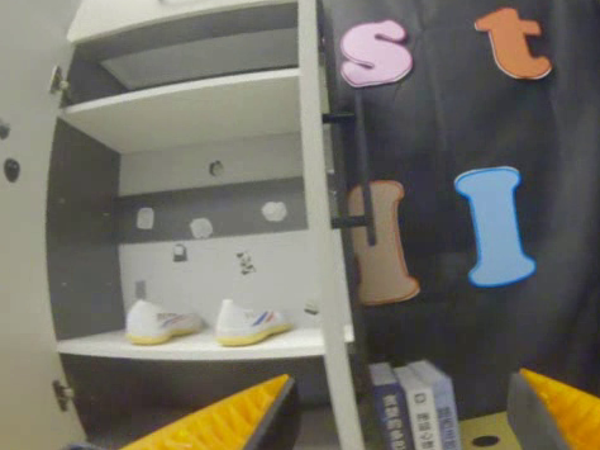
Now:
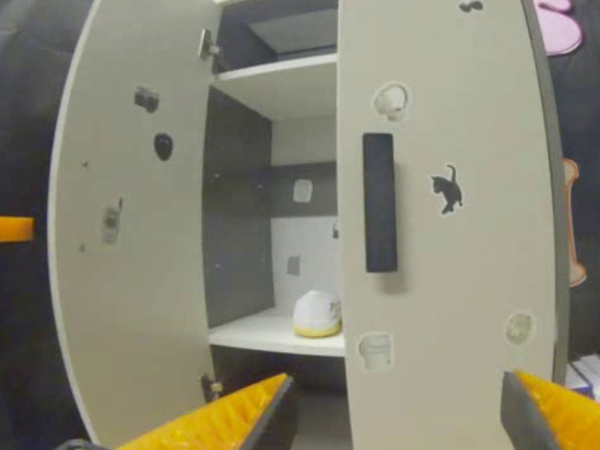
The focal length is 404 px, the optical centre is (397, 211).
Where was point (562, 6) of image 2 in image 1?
[397, 36]
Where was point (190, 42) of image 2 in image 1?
[42, 77]
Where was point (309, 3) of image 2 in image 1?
[159, 39]
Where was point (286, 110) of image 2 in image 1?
[134, 143]
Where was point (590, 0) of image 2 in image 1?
[425, 28]
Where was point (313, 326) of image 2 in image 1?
[145, 334]
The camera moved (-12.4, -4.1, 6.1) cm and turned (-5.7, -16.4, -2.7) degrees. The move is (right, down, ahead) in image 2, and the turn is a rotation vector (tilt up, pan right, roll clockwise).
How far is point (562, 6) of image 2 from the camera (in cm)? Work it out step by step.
Match in image 1: (397, 36)
Lens distortion: too large to triangulate
Estimated depth ~ 87.4 cm
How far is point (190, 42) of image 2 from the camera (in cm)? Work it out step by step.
Match in image 1: (42, 77)
Lens distortion: too large to triangulate
Estimated depth ~ 51.3 cm
